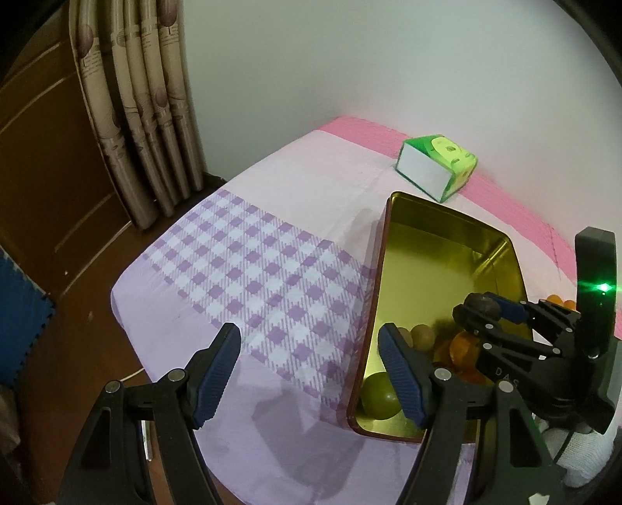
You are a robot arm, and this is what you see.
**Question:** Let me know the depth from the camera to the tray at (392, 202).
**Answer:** Roughly 0.248 m.

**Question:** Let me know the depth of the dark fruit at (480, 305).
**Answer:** Roughly 0.168 m.

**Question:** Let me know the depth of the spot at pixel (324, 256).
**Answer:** Roughly 0.240 m.

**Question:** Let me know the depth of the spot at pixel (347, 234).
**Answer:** Roughly 0.261 m.

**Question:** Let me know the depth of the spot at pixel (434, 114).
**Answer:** Roughly 0.384 m.

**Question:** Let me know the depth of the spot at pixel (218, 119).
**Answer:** Roughly 0.726 m.

